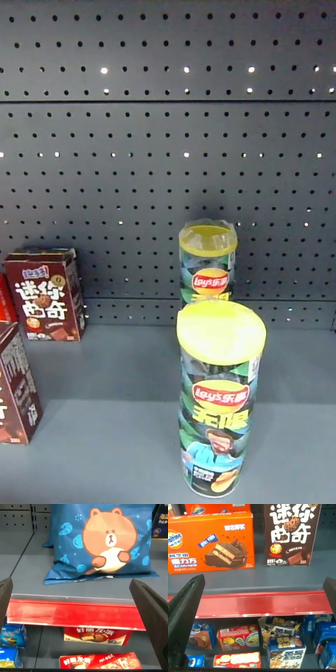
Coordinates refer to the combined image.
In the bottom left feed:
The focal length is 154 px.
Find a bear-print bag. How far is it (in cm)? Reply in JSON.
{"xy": [111, 541], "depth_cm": 21.2}
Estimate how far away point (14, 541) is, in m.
0.37
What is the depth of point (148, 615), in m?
0.10
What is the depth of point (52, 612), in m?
0.23
